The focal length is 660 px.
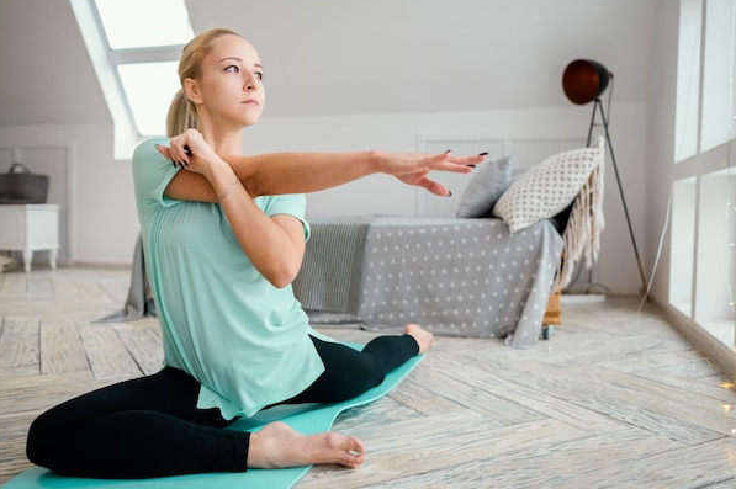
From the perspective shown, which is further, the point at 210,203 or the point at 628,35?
the point at 628,35

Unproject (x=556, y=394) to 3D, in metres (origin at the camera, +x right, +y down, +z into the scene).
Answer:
(0.49, 0.39, 1.73)

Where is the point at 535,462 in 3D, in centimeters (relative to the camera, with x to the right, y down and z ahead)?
(31, 41, 124)

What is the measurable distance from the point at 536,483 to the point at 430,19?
11.0 feet

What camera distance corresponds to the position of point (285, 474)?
45.2 inches

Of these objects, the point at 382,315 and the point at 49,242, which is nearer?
the point at 382,315

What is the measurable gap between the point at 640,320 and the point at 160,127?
13.6ft

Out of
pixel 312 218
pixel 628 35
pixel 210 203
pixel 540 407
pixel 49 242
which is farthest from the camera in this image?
pixel 49 242

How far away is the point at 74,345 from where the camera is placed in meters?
2.35

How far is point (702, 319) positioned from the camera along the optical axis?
2.46 metres

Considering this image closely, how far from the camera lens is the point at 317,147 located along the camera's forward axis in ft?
15.5

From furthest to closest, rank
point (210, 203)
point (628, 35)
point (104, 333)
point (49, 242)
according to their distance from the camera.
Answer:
point (49, 242) > point (628, 35) > point (104, 333) > point (210, 203)

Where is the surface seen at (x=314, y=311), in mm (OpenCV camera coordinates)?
(-226, 284, 2835)

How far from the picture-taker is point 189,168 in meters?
1.15

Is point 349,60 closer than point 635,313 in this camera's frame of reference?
No

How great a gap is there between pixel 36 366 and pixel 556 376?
5.13 ft

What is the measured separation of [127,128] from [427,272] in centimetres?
364

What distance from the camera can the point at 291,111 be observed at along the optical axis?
474cm

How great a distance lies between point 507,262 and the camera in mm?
2591

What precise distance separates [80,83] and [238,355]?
4491mm

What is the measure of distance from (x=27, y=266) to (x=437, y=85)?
3.25 metres

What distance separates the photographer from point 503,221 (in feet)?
8.59

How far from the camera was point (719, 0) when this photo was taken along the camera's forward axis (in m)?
2.45
